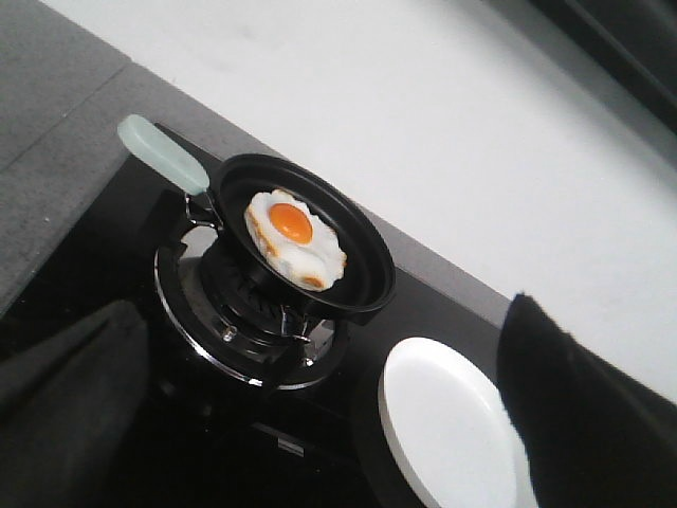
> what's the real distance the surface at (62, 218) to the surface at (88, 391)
About 34.1 cm
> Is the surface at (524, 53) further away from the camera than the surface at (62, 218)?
Yes
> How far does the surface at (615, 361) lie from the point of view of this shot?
About 87.4 cm
